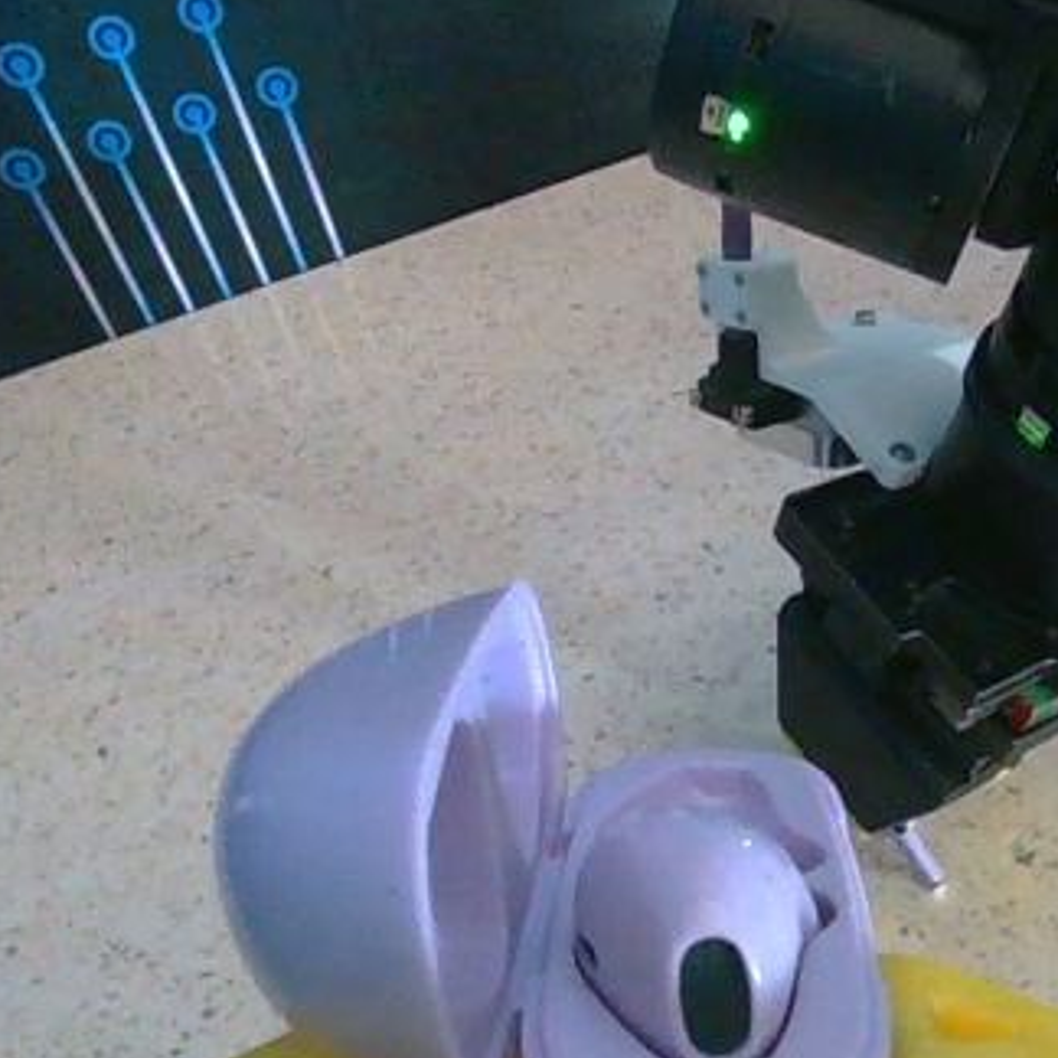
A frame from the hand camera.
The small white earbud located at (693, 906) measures 13 mm across.
